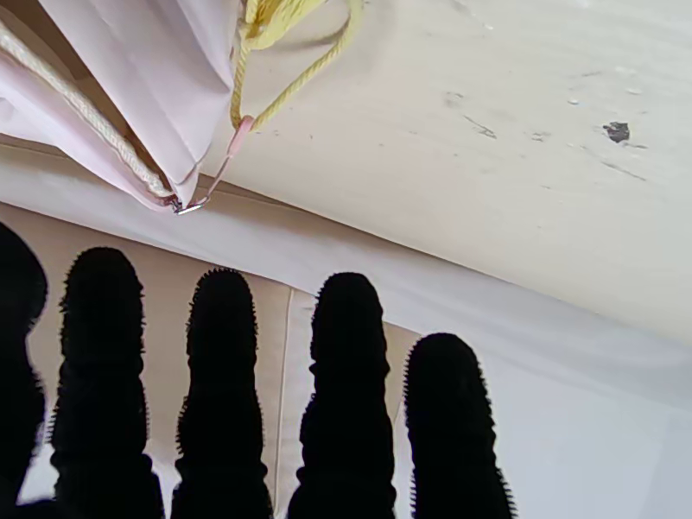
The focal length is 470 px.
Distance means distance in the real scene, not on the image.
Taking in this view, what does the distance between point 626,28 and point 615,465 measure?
15.48 inches

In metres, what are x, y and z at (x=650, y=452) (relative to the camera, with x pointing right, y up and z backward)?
(0.247, -0.162, -0.444)

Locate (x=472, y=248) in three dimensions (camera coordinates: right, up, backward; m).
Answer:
(0.099, 0.008, -0.416)

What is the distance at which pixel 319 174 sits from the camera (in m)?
0.383

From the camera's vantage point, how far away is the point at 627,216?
28.1 centimetres

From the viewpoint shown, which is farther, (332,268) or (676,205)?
(332,268)

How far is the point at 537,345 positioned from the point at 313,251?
219mm

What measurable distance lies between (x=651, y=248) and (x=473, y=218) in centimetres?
9.8

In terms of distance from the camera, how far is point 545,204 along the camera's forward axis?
0.300 meters

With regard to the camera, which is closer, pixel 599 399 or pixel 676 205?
pixel 676 205

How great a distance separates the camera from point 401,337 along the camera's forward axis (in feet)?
1.546

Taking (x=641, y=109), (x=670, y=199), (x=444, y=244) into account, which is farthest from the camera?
(x=444, y=244)

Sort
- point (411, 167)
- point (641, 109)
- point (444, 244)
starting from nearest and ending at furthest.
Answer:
1. point (641, 109)
2. point (411, 167)
3. point (444, 244)

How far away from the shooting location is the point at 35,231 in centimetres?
48.1

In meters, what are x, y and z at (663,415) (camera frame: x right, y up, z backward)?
(0.259, -0.132, -0.450)

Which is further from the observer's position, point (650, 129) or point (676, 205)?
point (676, 205)

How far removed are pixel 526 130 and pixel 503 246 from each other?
0.164m

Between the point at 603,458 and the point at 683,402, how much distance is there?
0.256 feet

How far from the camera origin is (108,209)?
486 millimetres

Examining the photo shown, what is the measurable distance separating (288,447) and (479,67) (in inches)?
13.92

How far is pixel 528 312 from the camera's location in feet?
1.535

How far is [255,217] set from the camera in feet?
1.596

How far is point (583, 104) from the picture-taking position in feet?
0.681
